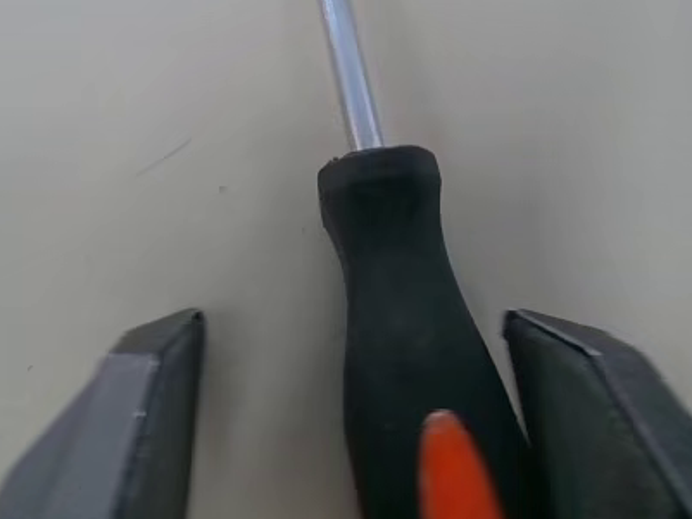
in the picture how much farther away the spot at pixel <340, 118> is than the short screwdriver at <415, 349>
Use a full sentence.
=> Taking the short screwdriver at <415, 349> as the reference, the spot at pixel <340, 118> is farther away by 23 millimetres.
what depth is the spot at pixel <389, 495> at
Use a full sentence.
=> The distance from the camera to the spot at pixel <389, 495> is 82 millimetres.
Depth estimate for the spot at pixel <266, 412>, please. Use a full sentence.
=> The range from the camera to the spot at pixel <266, 412> is 99 millimetres.
Depth to the spot at pixel <106, 175>, please. Use a full sentence.
=> Along the camera's viewing axis, the spot at pixel <106, 175> is 107 millimetres out.
The spot at pixel <259, 202> — depth? Use a full sentence.
=> The spot at pixel <259, 202> has a depth from the camera of 108 millimetres.
